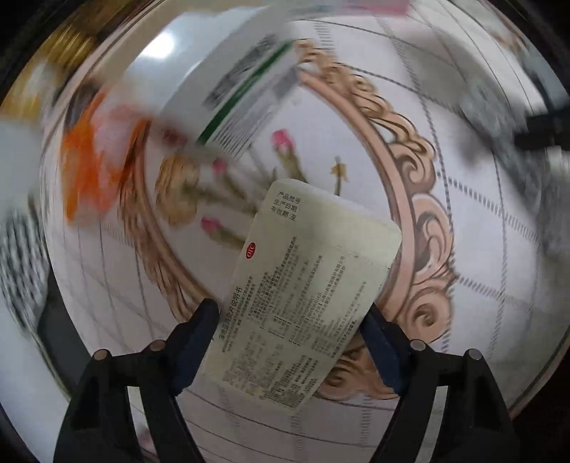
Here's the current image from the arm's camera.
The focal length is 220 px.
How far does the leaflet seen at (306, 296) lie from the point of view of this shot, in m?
0.11 m
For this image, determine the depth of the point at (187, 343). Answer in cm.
7 cm
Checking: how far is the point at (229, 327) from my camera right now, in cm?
11 cm
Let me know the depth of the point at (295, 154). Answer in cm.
13 cm
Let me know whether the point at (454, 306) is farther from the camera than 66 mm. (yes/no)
Yes
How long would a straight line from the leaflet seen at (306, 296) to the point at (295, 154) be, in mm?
82 mm
